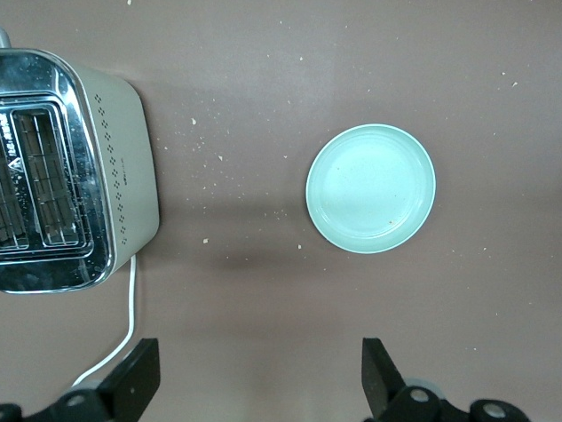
Measured in 3D, the distance from the point at (32, 154) to the point at (135, 290) is 11.3 inches.
From the point at (150, 227) to the point at (467, 382) it is 24.7 inches.
The depth of the point at (146, 101) is 19.8 inches.
Of the two, the point at (32, 154) and the point at (150, 227), the farther is the point at (150, 227).
Seen from the camera, the point at (135, 290) lies at a depth of 22.3 inches.
Looking through the camera, the point at (467, 382) is about 24.9 inches away.
The distance between the lens and the point at (194, 282) is 22.4 inches.
By my estimate, the point at (214, 294) is 22.6 inches from the camera.
